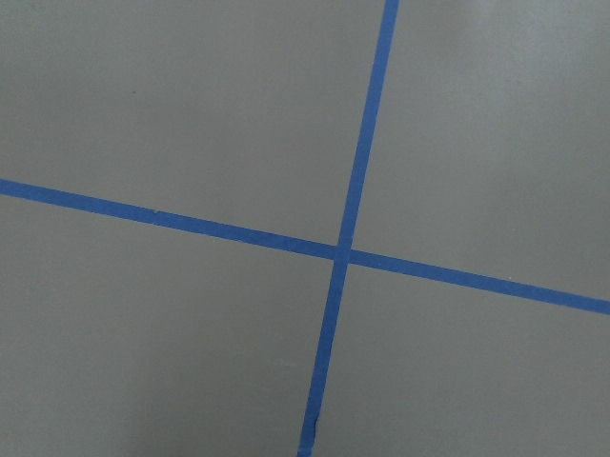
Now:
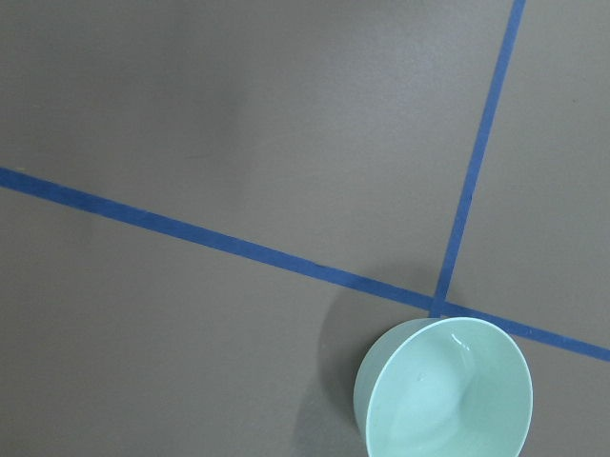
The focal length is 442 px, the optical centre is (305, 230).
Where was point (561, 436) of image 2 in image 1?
out of view
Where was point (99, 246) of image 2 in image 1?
[569, 330]
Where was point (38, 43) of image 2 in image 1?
[512, 184]
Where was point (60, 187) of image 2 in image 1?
[538, 288]
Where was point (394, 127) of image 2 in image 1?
out of view
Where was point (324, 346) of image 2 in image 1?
out of view
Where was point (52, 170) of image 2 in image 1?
[532, 276]
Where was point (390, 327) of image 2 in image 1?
out of view
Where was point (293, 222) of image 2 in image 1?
out of view
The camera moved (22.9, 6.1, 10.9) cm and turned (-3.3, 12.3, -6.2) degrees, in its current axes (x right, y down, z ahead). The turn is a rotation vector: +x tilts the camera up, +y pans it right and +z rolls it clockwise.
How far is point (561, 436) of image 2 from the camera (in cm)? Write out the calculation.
In image 1: out of view, so can't triangulate
Depth ≈ 34.7 cm
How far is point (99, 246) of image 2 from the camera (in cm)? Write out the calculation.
In image 1: (569, 330)
Lens distortion: small
With the camera's turn undone = (569, 330) rotated by (3.3, -12.3, 6.2) degrees = (442, 316)
Shift in x = 442 − 99 = 343 px
Pixels from centre = 442 − 305 = 137 px
Depth = (focal length × move right − pixels from centre × move ahead) ÷ shift = (442 × 22.9 − 137 × 10.9) ÷ 343 = (10121.8 − 1493.3) ÷ 343 = 8628.5 ÷ 343 = 25.2 cm
